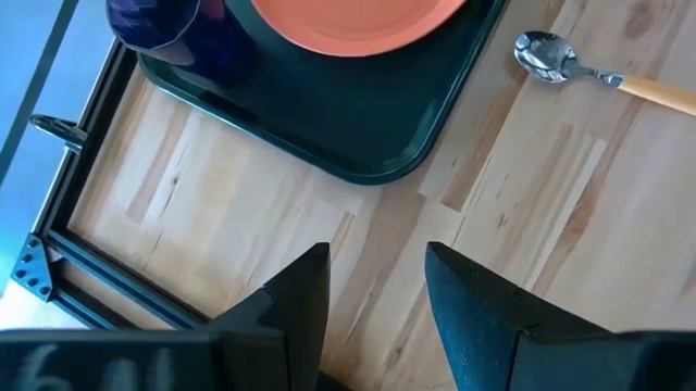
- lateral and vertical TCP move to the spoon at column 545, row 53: right: 16.2 cm, then up: 7.1 cm
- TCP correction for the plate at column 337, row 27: left: 2.4 cm, then up: 9.8 cm
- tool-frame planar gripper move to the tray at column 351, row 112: left: 1.0 cm, then up: 1.5 cm
